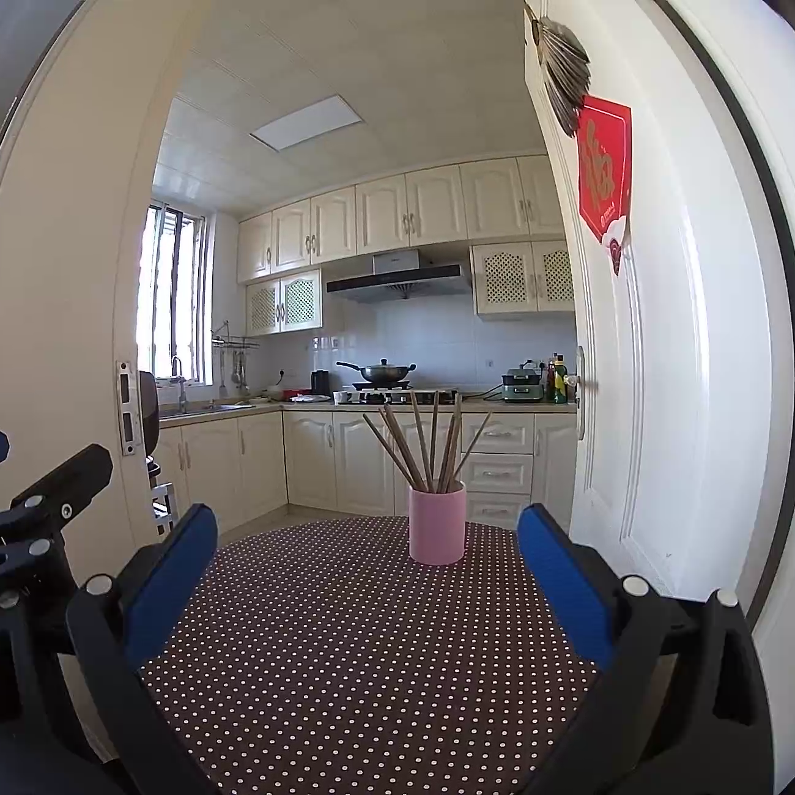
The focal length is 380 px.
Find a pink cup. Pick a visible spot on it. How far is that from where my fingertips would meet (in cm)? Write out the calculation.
Where the fingertips would meet: pixel (366, 503), depth: about 12.9 cm
Pink cup: pixel (436, 517), depth: about 47.0 cm
Forward = object depth - fingertip depth = 47.0 - 12.9 = 34.1 cm
Right of the fingertips: about 9.5 cm
Down from the fingertips: about 11.7 cm
Straight-line distance = sqrt(forward^2 + right^2 + down^2) = sqrt(34.1^2 + 9.5^2 + 11.7^2) = 37.3 cm
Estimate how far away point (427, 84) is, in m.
1.277
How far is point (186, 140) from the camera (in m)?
1.558
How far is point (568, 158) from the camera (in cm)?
72.0
